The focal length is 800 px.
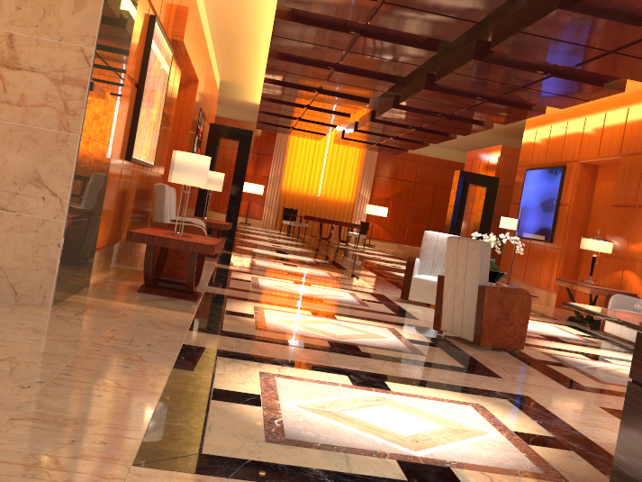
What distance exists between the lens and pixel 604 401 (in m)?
5.58

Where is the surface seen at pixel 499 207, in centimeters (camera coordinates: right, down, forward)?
(470, -88, 2086)

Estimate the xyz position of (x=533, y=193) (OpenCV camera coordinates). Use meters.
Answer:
(4.26, -0.96, 15.83)

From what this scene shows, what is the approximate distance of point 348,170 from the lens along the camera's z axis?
30022 millimetres

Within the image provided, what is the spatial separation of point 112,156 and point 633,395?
5164 millimetres

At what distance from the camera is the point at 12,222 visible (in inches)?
216

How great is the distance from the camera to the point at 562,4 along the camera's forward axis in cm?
755

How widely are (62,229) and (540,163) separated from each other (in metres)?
12.2

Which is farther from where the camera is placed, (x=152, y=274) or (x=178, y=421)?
(x=152, y=274)

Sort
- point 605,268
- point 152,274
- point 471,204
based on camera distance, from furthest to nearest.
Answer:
point 471,204
point 605,268
point 152,274

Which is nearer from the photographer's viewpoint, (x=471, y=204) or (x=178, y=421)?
(x=178, y=421)

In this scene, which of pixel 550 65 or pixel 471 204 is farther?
pixel 471 204

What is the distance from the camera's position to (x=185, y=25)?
390 inches

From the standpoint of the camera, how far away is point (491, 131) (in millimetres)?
23600

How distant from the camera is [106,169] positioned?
6.70 metres

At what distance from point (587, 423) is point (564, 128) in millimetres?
11138

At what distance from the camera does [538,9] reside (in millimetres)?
8106

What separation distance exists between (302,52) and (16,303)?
24.9 ft

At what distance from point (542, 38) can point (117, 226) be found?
5.00 metres

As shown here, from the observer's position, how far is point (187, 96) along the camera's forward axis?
1329cm

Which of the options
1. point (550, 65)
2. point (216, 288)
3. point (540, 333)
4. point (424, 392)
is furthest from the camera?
point (550, 65)

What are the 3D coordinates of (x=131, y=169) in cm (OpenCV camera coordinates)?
(-203, -76, 861)

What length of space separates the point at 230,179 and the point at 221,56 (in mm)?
10889
